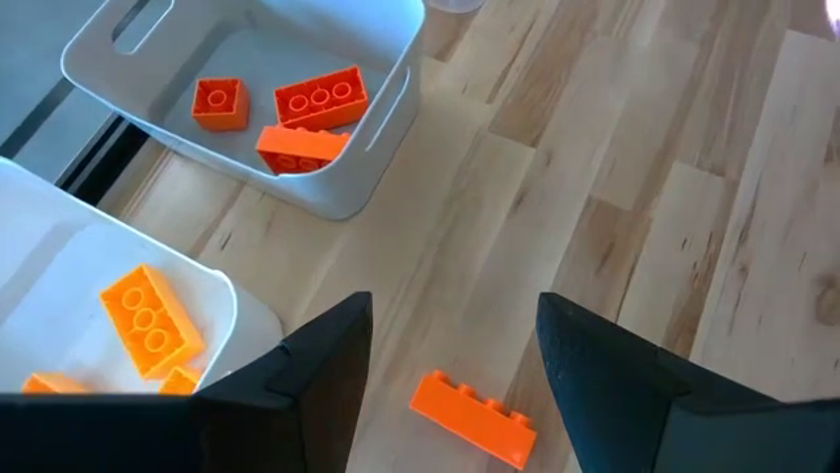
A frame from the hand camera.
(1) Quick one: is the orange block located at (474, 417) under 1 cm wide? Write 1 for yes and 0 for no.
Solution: 0
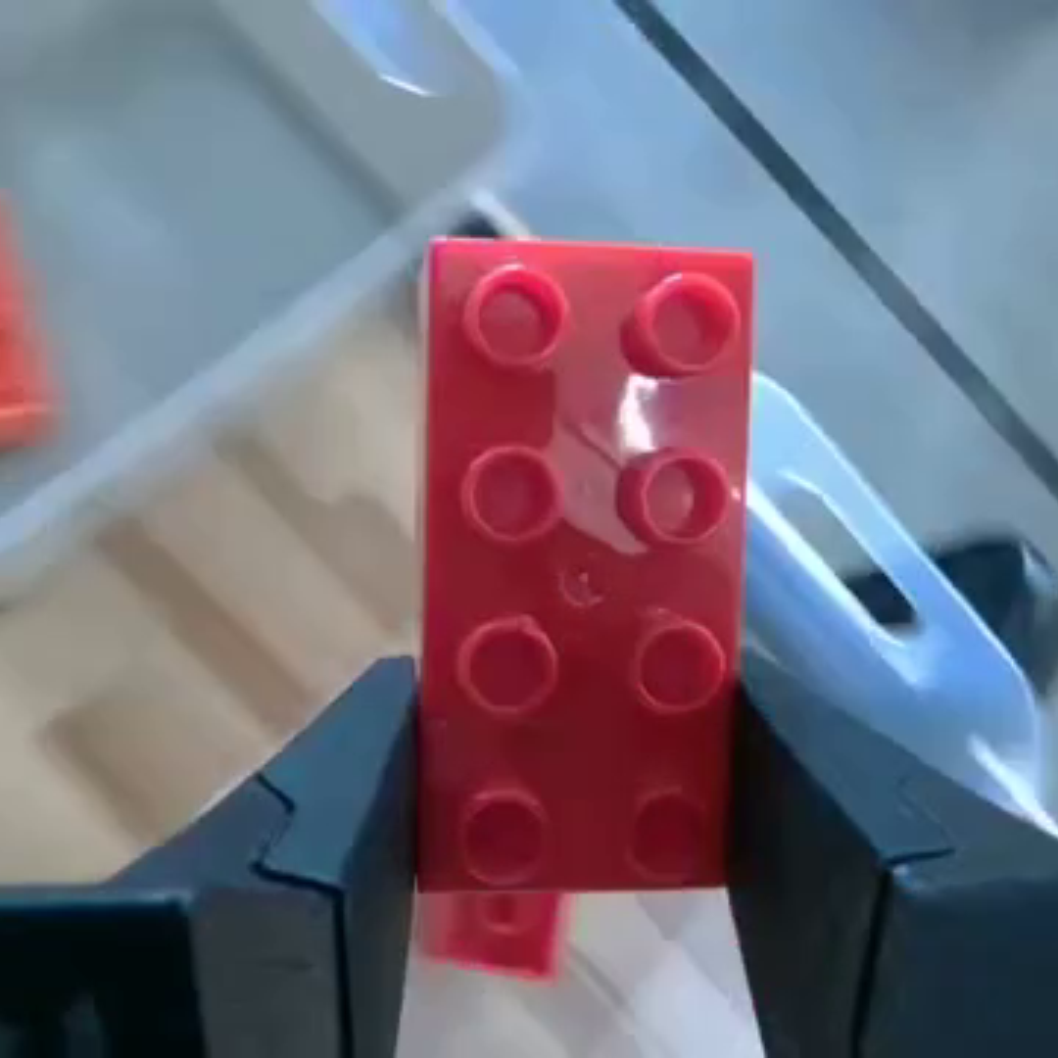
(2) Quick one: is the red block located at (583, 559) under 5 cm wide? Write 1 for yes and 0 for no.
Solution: 1
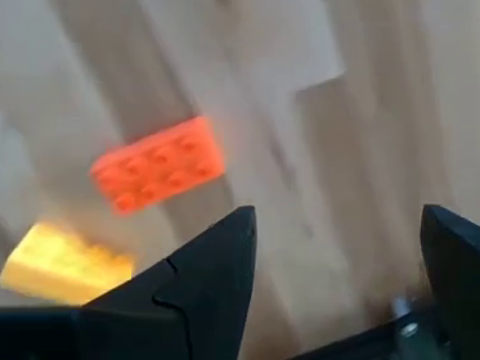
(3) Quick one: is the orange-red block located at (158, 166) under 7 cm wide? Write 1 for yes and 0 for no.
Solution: 1
